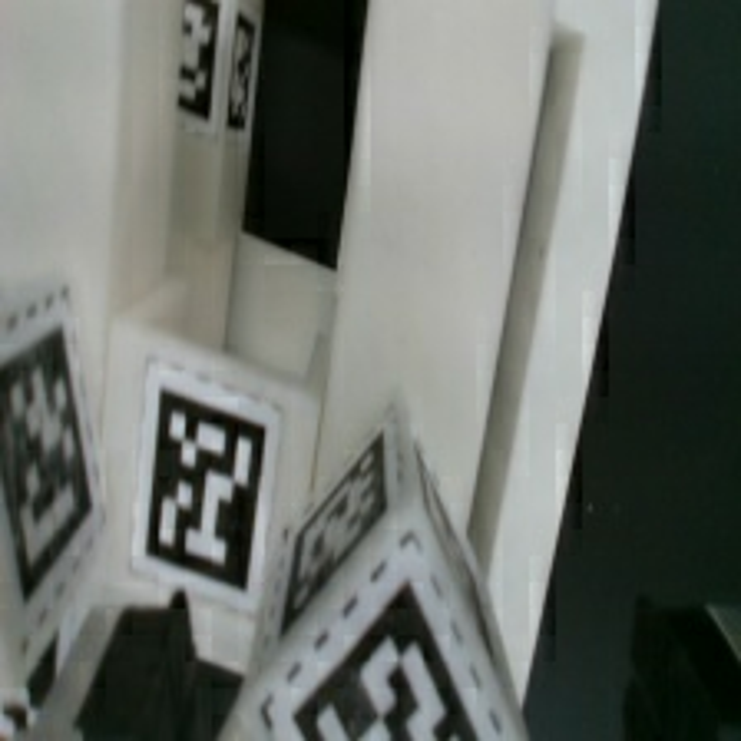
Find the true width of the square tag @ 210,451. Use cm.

2.5

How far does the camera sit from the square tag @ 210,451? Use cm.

10.4

